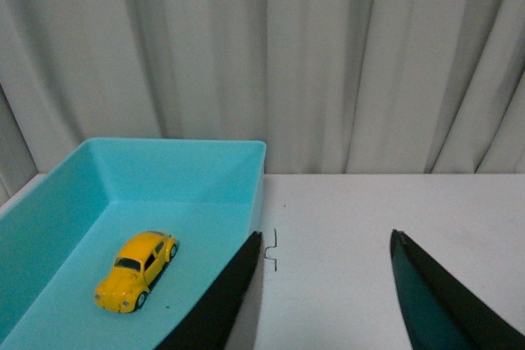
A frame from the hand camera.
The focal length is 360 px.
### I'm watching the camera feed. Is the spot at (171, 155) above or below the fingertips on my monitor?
In the photo, the spot at (171, 155) is above the fingertips.

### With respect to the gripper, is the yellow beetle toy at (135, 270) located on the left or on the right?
It's left for the yellow beetle toy at (135, 270).

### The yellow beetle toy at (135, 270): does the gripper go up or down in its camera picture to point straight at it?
Looks like down.

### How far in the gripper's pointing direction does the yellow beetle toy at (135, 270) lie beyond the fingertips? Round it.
Roughly 0.19 meters.

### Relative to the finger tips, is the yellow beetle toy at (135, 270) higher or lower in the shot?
The yellow beetle toy at (135, 270) is lower in the shot.

